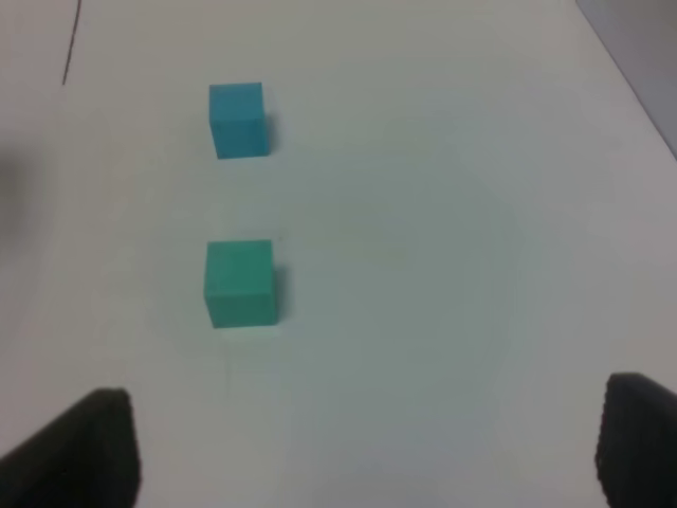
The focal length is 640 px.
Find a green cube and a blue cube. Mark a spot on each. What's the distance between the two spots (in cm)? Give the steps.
Green cube: at (240, 282), depth: about 38.4 cm
Blue cube: at (236, 119), depth: about 47.3 cm
Offset across the image: about 11.7 cm
Depth offset = 47.3 - 38.4 = 8.9 cm
Distance = sqrt(offset across the image^2 + depth offset^2) = sqrt(11.7^2 + 8.9^2) = 14.7 cm
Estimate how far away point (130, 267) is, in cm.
44.0
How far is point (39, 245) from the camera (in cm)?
45.0
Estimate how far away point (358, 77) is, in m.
0.579
